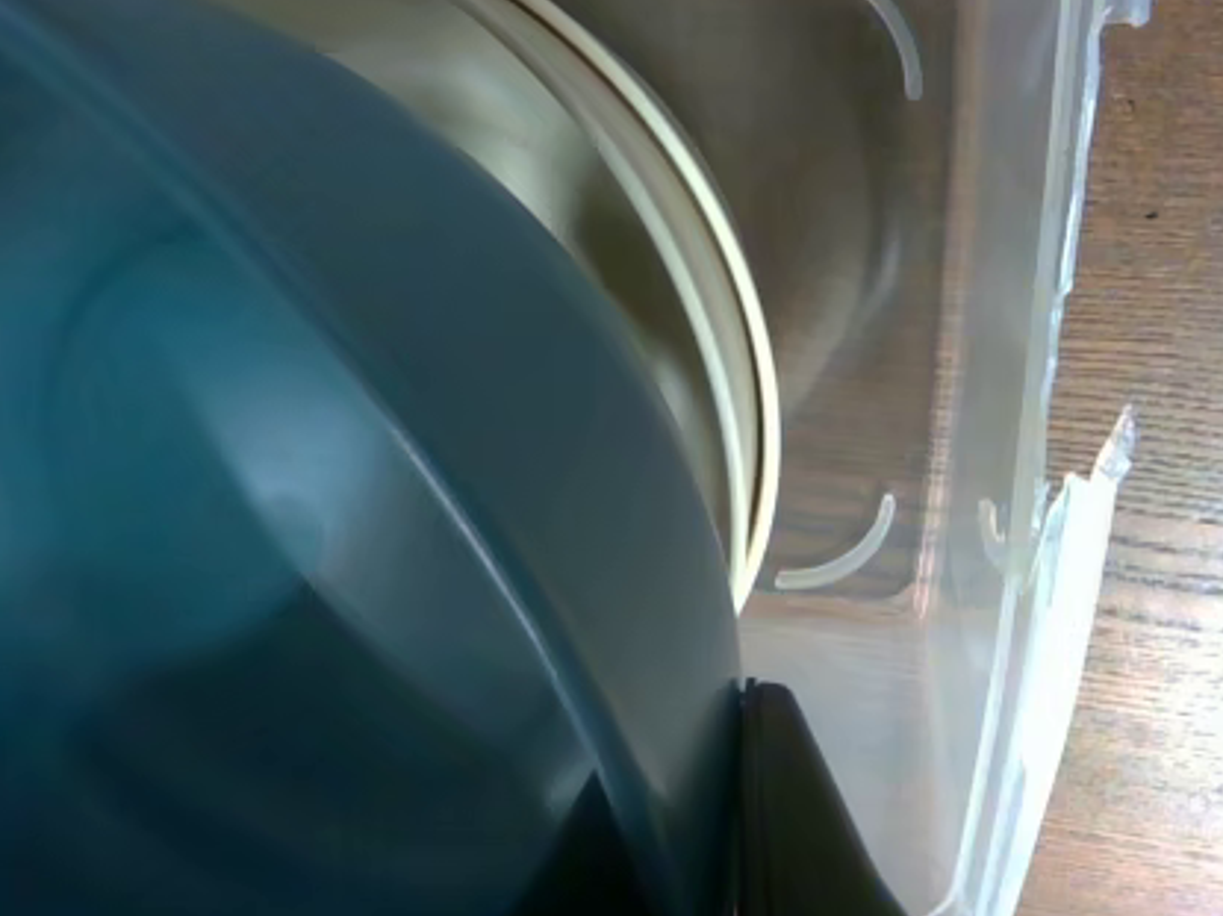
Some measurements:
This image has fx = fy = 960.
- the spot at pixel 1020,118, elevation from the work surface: 0.0 centimetres.
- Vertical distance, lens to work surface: 20.5 centimetres.
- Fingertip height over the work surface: 13.4 centimetres.
